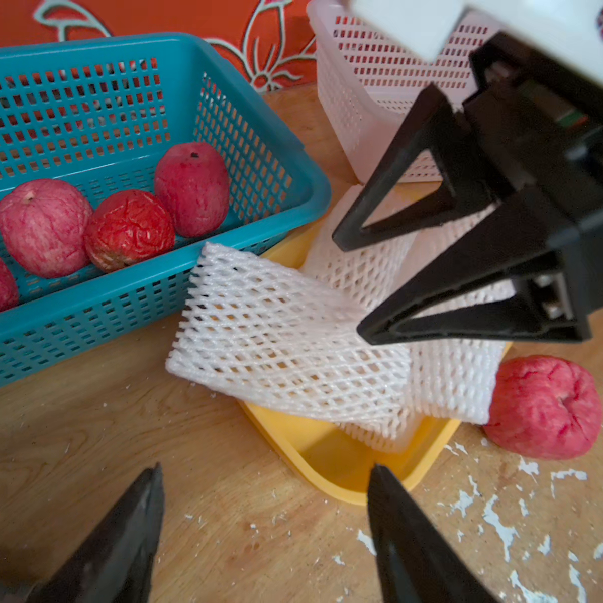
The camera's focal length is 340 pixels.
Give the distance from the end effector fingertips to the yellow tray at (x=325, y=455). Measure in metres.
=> It measures 0.162 m.
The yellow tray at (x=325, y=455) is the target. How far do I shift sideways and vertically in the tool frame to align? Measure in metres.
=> Move the gripper 0.042 m right and 0.118 m down.
